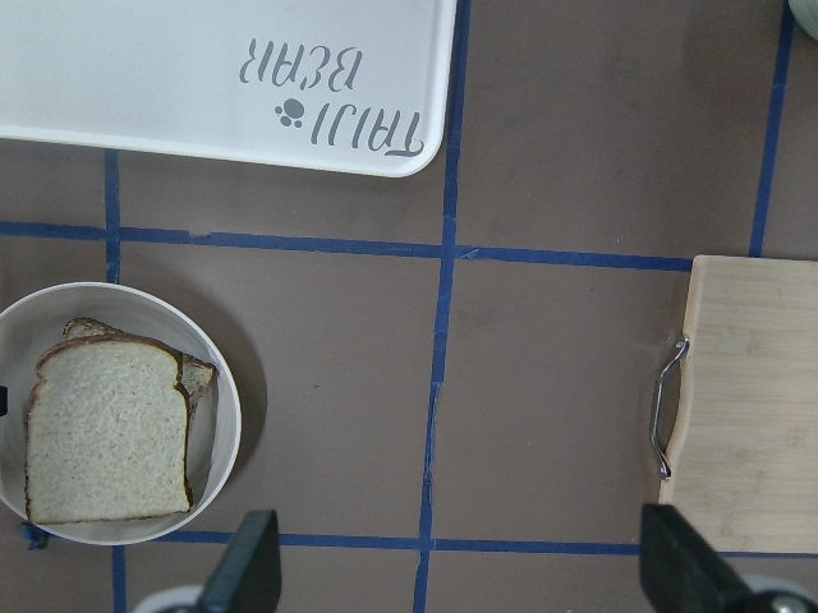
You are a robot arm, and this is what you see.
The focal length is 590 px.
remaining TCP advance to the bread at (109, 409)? Approx. 0.246 m.
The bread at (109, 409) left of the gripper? Yes
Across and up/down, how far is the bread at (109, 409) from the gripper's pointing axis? 0.221 m to the left; 0.035 m down.
